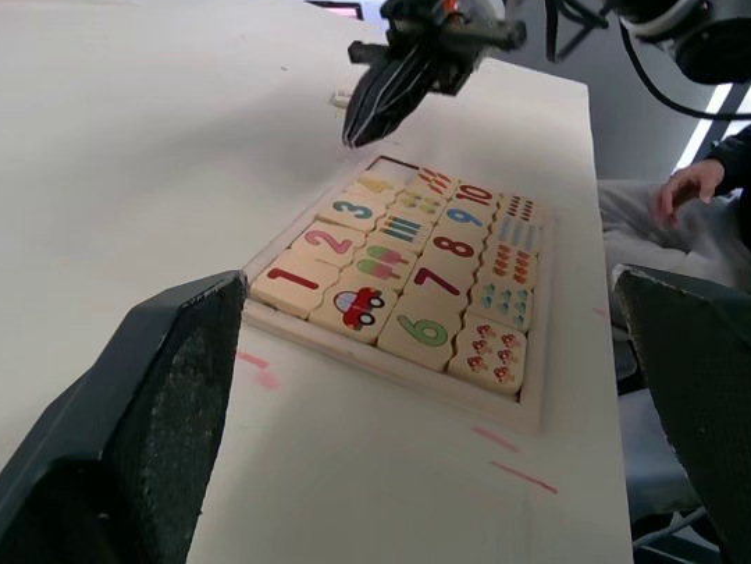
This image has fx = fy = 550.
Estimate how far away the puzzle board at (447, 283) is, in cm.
26.0
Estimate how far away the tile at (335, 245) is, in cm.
26.5
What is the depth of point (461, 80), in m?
0.335
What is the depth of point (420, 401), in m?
0.189
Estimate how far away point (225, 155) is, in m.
0.320
